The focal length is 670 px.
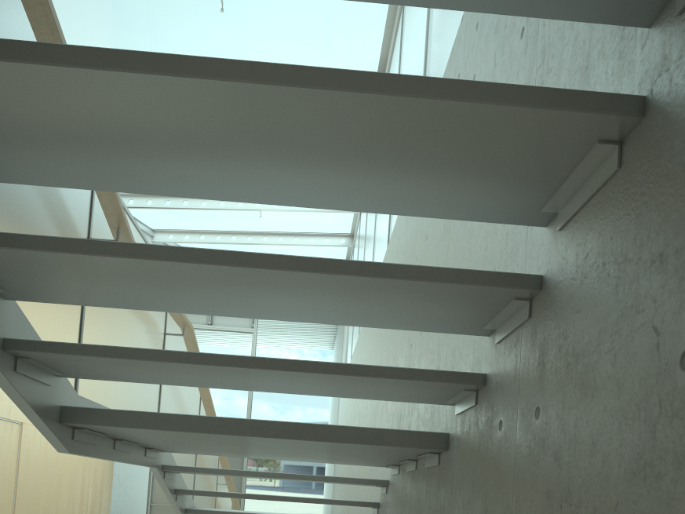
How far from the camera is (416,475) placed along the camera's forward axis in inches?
126

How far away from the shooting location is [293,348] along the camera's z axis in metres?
14.6

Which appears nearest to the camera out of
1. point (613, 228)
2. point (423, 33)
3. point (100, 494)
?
point (613, 228)

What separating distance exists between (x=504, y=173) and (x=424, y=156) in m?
0.18

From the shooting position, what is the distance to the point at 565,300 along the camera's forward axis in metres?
1.52

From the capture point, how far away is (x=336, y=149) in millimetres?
1465

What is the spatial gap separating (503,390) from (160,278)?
993mm

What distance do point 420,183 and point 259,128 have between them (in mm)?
377

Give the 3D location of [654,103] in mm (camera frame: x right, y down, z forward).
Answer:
(527, -245, 1265)

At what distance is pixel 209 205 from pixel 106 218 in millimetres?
9055

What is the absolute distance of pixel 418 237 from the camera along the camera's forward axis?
13.4ft

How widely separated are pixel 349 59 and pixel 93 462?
854 centimetres

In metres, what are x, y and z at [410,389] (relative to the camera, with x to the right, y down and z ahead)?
(0.23, 0.44, 2.26)

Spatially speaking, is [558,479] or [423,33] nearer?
[558,479]

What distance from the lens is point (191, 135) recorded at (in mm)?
1450

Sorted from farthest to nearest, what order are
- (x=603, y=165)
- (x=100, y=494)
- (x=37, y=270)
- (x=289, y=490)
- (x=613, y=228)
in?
(x=289, y=490), (x=100, y=494), (x=37, y=270), (x=603, y=165), (x=613, y=228)

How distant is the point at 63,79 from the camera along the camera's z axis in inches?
51.3

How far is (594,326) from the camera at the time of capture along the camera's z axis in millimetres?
1339

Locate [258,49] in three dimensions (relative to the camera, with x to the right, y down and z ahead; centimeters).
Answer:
(-92, -215, 825)

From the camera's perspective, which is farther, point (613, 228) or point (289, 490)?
point (289, 490)

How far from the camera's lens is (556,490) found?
1373mm

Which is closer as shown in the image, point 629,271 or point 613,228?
point 629,271

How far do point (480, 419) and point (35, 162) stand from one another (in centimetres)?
142
